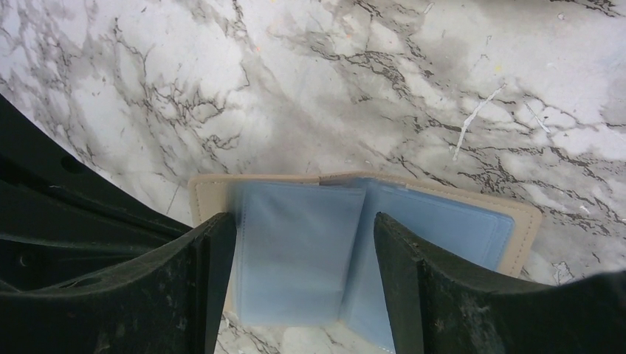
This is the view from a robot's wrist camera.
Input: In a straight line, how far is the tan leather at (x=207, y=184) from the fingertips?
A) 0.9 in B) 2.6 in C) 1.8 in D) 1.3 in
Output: C
